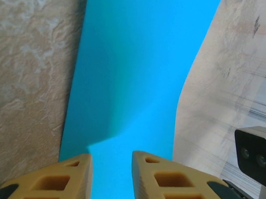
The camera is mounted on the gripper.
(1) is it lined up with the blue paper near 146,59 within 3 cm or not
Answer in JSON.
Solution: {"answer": false}
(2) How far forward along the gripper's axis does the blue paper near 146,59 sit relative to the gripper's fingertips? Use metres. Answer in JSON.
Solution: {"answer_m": 0.025}
